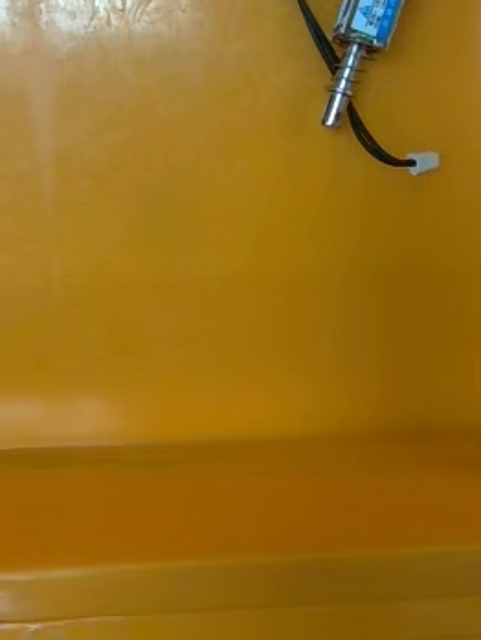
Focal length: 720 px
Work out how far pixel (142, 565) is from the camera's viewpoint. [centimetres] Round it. Somewhere near 17cm.
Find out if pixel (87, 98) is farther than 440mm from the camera No
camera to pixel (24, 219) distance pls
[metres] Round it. Pixel (24, 219) sits about 0.22m away.
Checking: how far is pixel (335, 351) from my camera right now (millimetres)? About 233mm from the camera.
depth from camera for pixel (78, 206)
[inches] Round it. 9in, roughly.
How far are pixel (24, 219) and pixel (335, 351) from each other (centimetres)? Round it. Roughly 10cm in a straight line.
